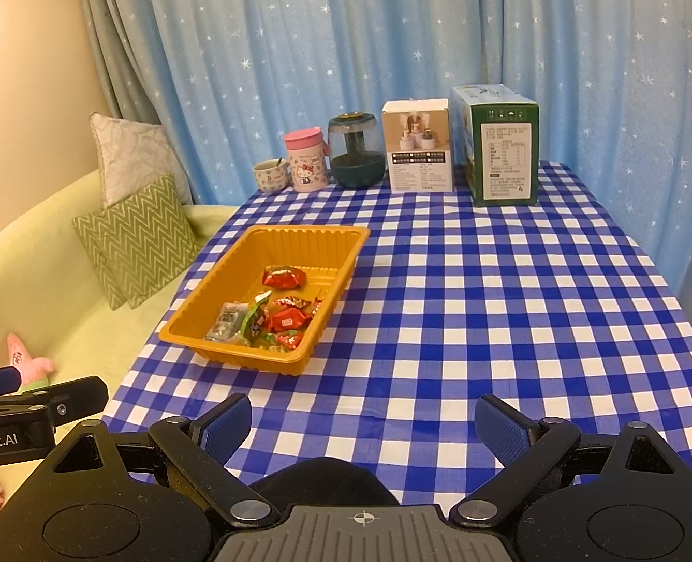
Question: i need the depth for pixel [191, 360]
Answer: 0.504 m.

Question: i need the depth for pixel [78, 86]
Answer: 1.244 m.

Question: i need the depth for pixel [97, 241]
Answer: 1.177 m.

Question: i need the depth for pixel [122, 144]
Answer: 1.257 m.

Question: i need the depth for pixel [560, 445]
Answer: 0.069 m.

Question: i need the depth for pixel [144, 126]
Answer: 1.359 m.

